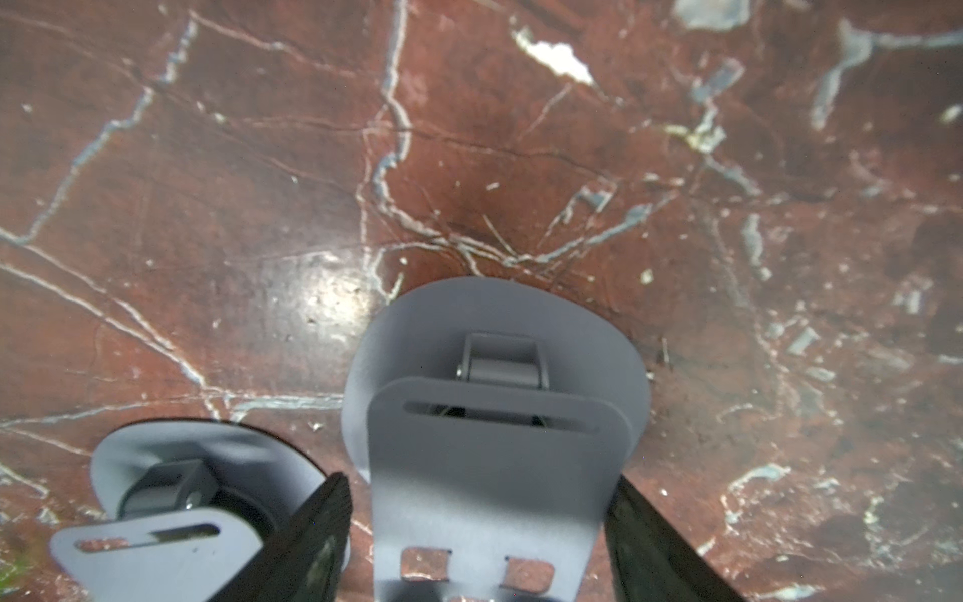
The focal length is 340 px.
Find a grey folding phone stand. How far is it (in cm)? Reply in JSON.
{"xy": [496, 412], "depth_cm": 7.3}
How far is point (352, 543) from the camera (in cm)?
12.0
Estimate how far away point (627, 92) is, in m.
0.065
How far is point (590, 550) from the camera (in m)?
0.088
